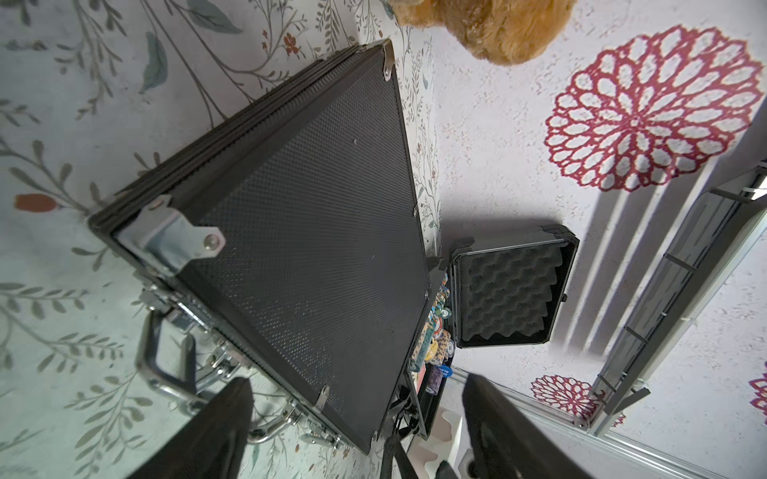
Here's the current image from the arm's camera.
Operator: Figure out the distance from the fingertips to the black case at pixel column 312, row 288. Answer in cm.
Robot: 8.5
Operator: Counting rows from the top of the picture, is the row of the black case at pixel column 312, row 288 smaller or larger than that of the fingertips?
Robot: smaller
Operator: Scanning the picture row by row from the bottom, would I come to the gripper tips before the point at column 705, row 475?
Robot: no
